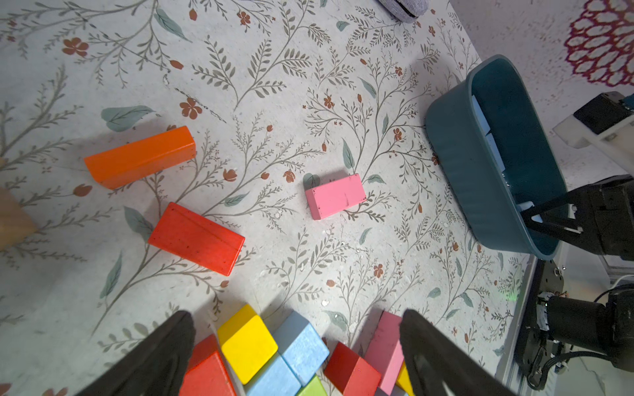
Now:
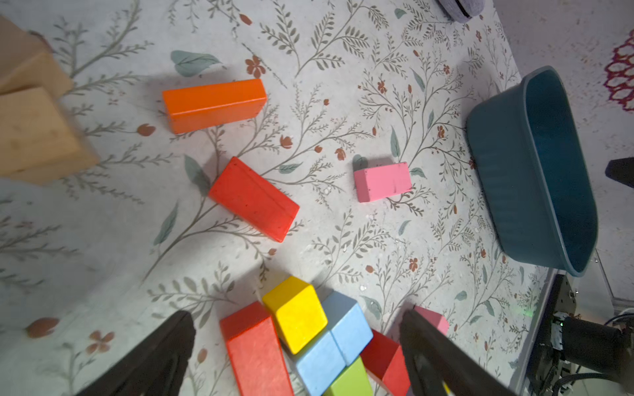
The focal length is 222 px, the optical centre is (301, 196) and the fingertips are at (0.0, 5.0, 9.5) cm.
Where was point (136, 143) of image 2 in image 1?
[74, 204]
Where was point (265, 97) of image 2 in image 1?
[195, 141]
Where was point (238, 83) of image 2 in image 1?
[162, 135]
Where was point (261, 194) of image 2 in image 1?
[202, 233]
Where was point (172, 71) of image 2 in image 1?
[104, 129]
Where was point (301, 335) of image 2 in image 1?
[250, 365]
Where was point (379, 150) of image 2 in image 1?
[331, 164]
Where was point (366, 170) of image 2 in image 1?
[314, 189]
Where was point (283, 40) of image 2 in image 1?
[218, 76]
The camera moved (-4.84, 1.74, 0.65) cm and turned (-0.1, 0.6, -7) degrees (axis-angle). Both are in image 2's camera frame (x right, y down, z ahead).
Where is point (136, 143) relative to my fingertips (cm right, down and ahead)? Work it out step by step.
Same point in image 1: (74, 204)
Lens distortion: small
Without the rotation = (74, 204) rotated by (0.1, -0.6, 7) degrees = (70, 176)
Shift in x = 70 - 136 = -66 px
Pixels from centre = 70 - 301 = -231 px
Depth = (focal length × move right - pixels from centre × move ahead) / shift = (222 × (-4.84) - (-231) × 0.65) / (-66) = (-1074.48 - (-150.15)) / (-66) = -924.33 / (-66) = 14.0 cm
Right of the camera ≈ -10.4 cm
Down from the camera ≈ -3.1 cm
From the fingertips = (right, down, depth) - fingertips = (-10.4, -3.1, 14.0) - (0.0, 5.0, 9.5) = (-10.4, -8.1, 4.5) cm
Between the fingers? no
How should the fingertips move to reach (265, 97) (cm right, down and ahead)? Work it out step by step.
Same point in image 1: (195, 141)
Lens distortion: small
Without the rotation = (195, 141) rotated by (0.1, -0.6, 7) degrees = (200, 128)
Shift in x = 200 - 265 = -65 px
Pixels from centre = 200 - 301 = -101 px
Depth = (focal length × move right - pixels from centre × move ahead) / shift = (222 × (-4.84) - (-101) × 0.65) / (-65) = (-1074.48 - (-65.65)) / (-65) = -1008.83 / (-65) = 15.5 cm
Right of the camera ≈ -2.5 cm
Down from the camera ≈ -6.4 cm
From the fingertips = (right, down, depth) - fingertips = (-2.5, -6.4, 15.5) - (0.0, 5.0, 9.5) = (-2.5, -11.4, 6.0) cm
Between the fingers? no
